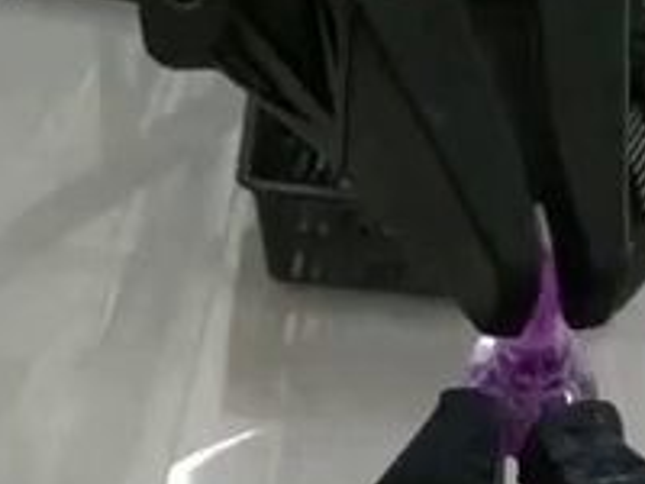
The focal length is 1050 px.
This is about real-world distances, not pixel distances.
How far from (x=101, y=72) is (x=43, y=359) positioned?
174 mm

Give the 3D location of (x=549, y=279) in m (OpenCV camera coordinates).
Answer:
(0.023, 0.004, 0.104)

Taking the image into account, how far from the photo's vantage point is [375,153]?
11.9 centimetres

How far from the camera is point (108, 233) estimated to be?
1.279 feet

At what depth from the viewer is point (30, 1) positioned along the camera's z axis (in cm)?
51.3

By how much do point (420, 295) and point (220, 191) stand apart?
0.303 ft

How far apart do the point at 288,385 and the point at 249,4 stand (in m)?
0.210

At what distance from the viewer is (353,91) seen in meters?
0.119

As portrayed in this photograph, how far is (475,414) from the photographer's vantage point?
0.321 ft

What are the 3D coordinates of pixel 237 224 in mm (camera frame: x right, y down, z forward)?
(-31, -6, 402)

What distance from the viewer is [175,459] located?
0.315 m

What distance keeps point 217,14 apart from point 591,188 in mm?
67

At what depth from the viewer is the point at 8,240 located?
381mm

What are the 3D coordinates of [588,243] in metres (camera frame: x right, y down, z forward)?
(0.026, 0.000, 0.100)

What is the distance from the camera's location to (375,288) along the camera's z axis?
378mm

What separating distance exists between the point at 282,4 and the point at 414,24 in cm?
3.9

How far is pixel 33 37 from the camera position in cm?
49.0
